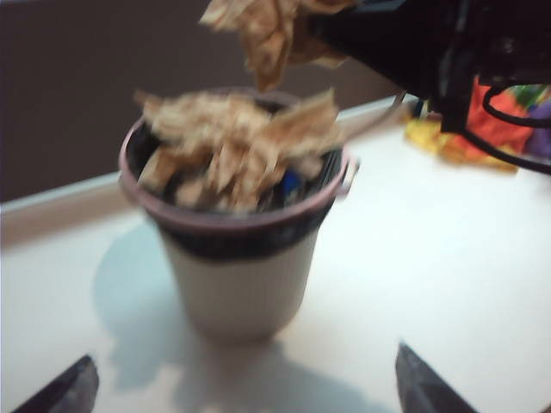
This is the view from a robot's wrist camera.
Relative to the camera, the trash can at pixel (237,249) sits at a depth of 0.37 m.
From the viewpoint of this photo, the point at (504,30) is 0.19 m away.
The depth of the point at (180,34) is 0.67 m.
